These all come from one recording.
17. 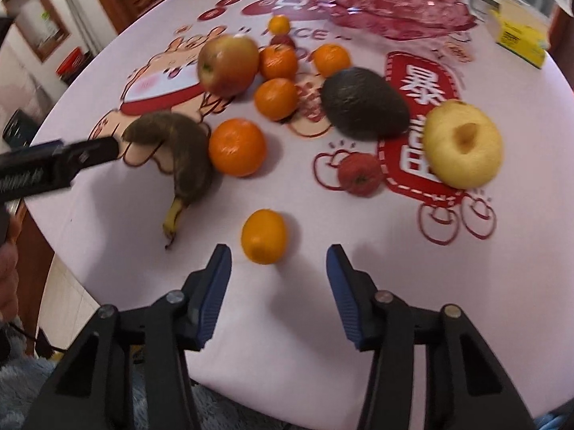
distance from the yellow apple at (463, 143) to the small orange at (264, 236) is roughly 15.5 centimetres
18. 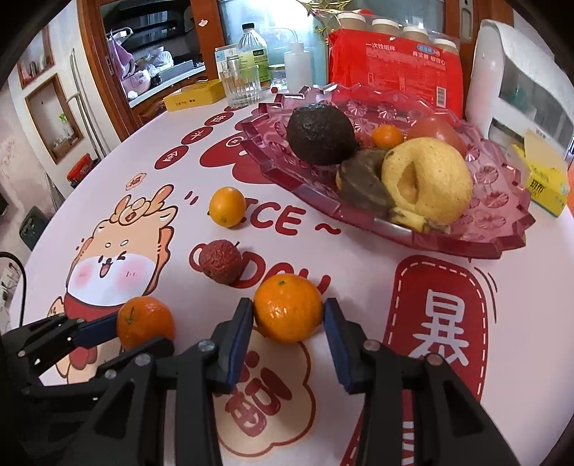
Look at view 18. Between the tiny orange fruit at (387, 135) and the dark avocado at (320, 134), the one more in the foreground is the dark avocado.
